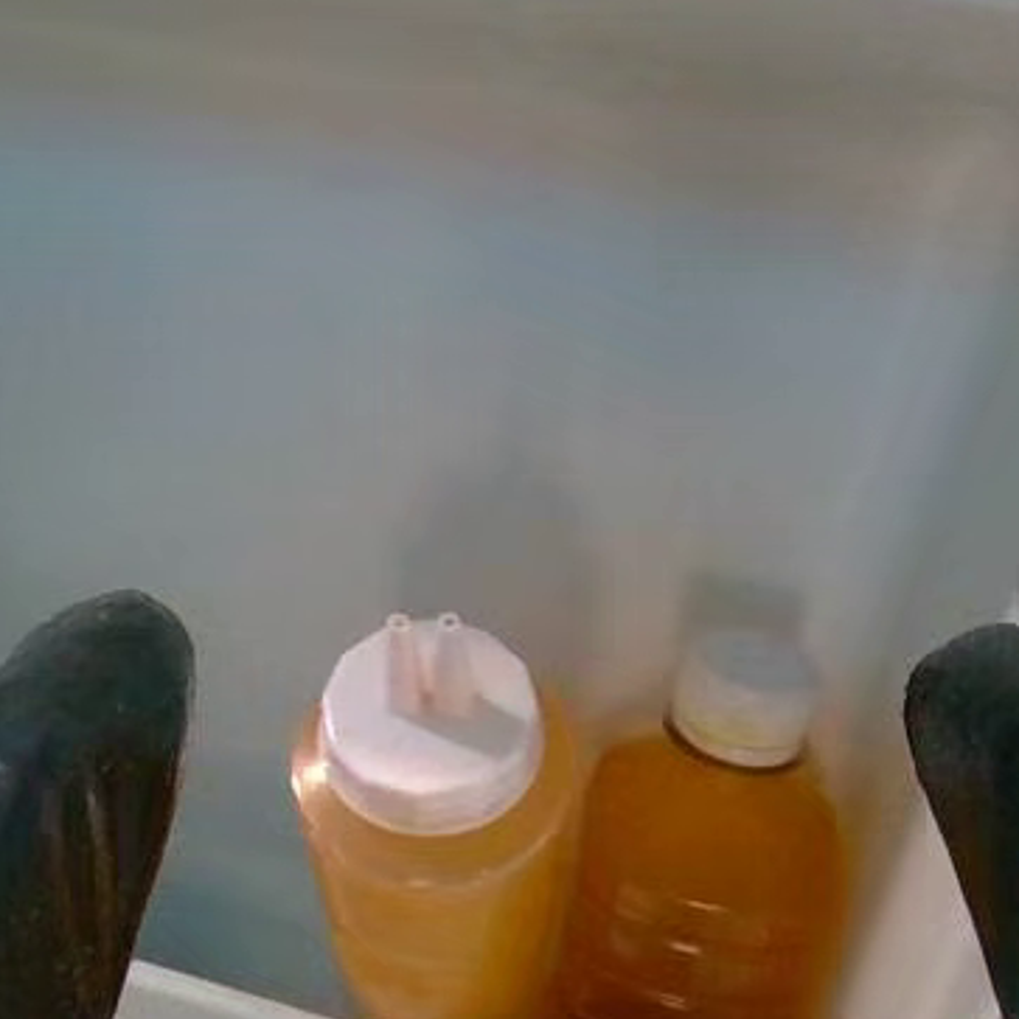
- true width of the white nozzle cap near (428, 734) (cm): 4.0
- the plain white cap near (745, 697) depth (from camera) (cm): 22.0
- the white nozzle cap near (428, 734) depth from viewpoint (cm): 20.4
